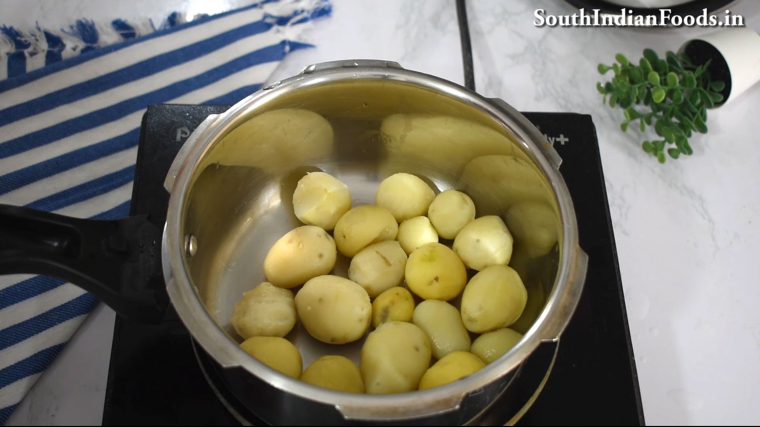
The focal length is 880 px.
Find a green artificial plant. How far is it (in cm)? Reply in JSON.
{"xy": [662, 98], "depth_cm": 57.8}
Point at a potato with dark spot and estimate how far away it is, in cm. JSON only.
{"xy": [333, 309], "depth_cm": 45.7}
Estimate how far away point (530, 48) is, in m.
0.66
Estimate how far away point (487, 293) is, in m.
0.46
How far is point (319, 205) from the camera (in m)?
0.50
